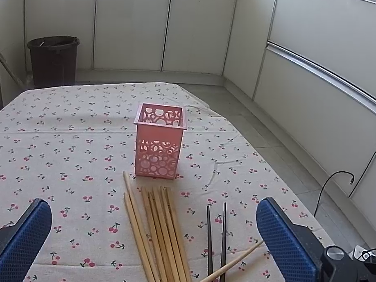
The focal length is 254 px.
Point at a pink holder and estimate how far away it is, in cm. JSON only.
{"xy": [159, 140], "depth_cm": 37.7}
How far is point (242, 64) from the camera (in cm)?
132.6
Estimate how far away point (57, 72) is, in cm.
107.9
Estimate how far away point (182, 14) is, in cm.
131.2
